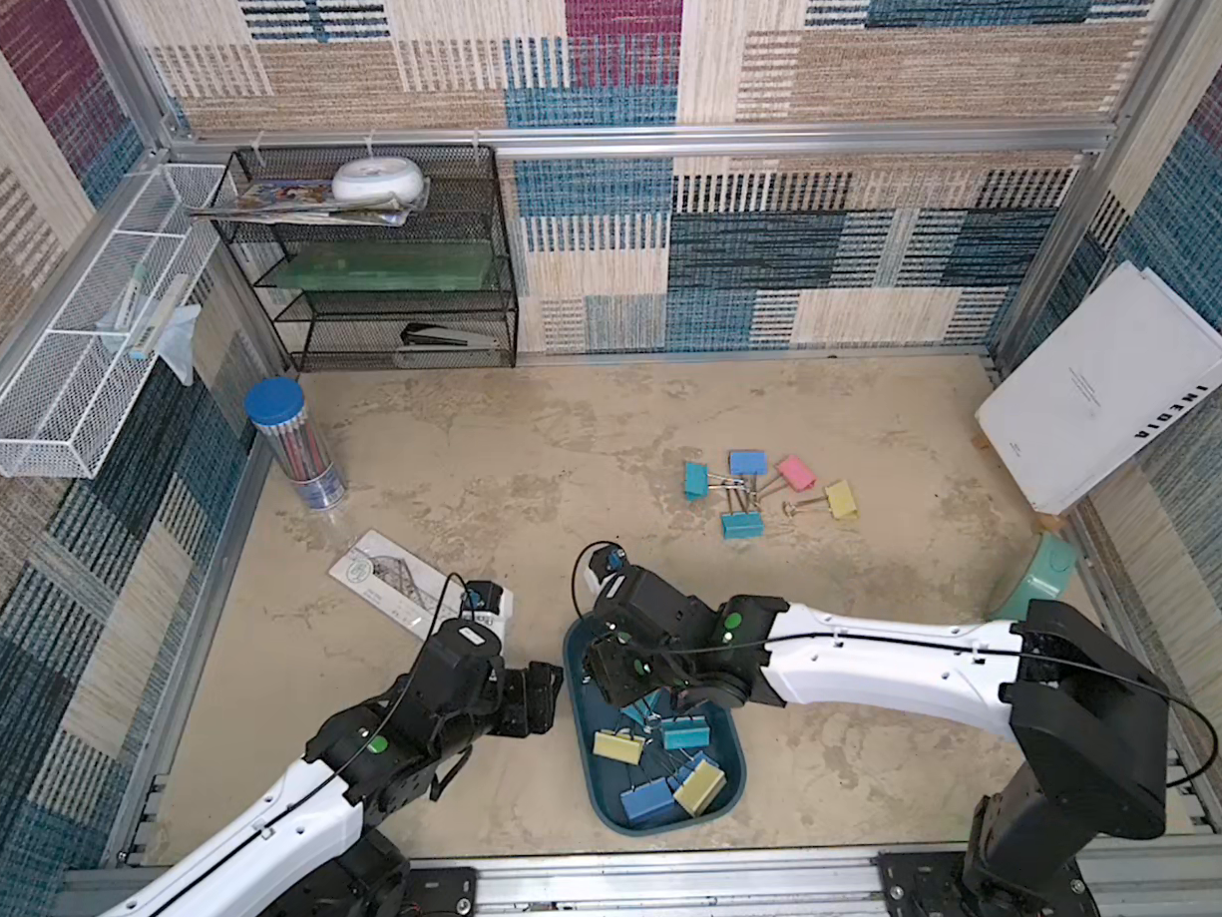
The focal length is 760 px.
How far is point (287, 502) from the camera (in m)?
1.051
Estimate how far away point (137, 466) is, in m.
0.901
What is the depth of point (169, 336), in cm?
79.1
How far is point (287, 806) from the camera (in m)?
0.528
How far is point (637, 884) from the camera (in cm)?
77.5
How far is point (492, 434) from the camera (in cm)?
114.8
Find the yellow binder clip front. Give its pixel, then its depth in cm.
(696, 792), 78.9 cm
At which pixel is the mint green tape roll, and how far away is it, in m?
(1054, 558), 0.849 m
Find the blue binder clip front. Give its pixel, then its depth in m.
(645, 800), 0.803 m
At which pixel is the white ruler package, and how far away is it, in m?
(408, 586), 0.975 m
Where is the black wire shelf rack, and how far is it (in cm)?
(375, 256), 108.6 cm
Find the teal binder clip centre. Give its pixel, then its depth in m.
(732, 527), 1.019 m
